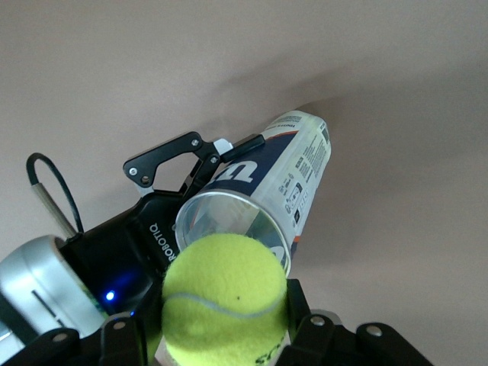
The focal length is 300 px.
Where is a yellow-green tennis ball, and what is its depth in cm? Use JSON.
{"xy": [226, 319], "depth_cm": 11.5}
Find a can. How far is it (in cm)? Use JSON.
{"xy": [260, 198], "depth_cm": 16.1}
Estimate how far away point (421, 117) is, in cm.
28.5
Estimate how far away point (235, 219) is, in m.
0.172
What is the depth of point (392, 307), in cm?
40.5
